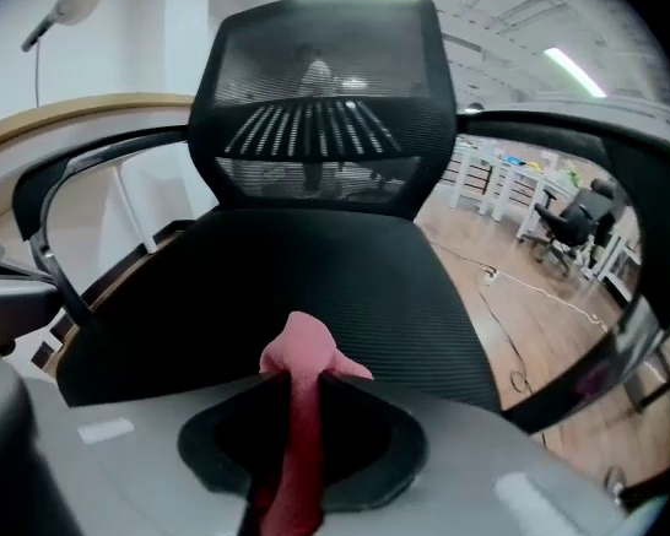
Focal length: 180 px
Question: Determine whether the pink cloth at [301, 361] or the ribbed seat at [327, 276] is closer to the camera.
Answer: The pink cloth

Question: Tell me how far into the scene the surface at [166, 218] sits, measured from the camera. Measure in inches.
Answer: About 44.7 inches

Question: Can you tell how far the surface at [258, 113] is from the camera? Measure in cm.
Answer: About 27.0 centimetres

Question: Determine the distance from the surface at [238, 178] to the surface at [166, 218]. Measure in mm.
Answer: About 1424 millimetres

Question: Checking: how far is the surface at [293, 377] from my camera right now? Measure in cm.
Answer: About 9.2 centimetres

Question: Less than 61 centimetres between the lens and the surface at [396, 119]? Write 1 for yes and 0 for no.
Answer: 1

